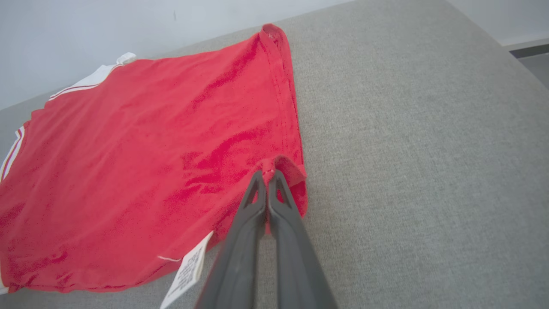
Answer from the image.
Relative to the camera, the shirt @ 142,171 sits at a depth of 21.9 centimetres.
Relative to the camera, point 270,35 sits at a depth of 27.9 centimetres.
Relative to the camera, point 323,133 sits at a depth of 20.4 centimetres.
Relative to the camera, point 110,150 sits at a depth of 24.0 centimetres.
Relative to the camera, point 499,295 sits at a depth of 13.2 centimetres.
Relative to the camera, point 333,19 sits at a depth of 30.3 centimetres.
